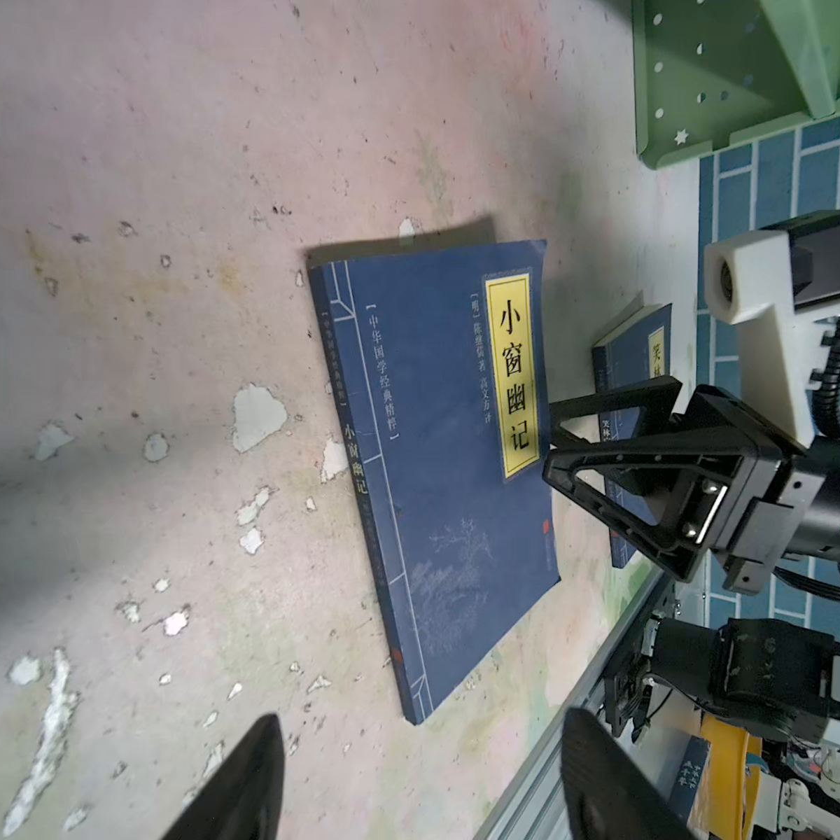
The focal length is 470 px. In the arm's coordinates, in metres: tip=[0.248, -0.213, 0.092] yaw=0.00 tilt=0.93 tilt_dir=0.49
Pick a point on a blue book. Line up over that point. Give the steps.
Blue book: at (428, 322)
Going straight down, the gripper lands at: (216, 622)
Offset right in the image ≈ 0.081 m
Offset up in the image ≈ 0.093 m
Image right, in the arm's axes = (cos(yaw), sin(yaw)) = (cos(0.00), sin(0.00)) = (1.000, 0.000)
Image up, in the arm's axes = (-sin(yaw), cos(yaw)) = (0.000, 1.000)
Move = offset right × image right + offset up × image up = 0.081 × (1.000, 0.000) + 0.093 × (0.000, 1.000) = (0.081, 0.093) m
New position = tip + move = (0.248, -0.213) + (0.081, 0.093) = (0.329, -0.120) m
Length of the move = √(0.081² + 0.093²) = 0.123 m
Lined up already (within 0.02 m)? 0.123 ≥ 0.02, so no
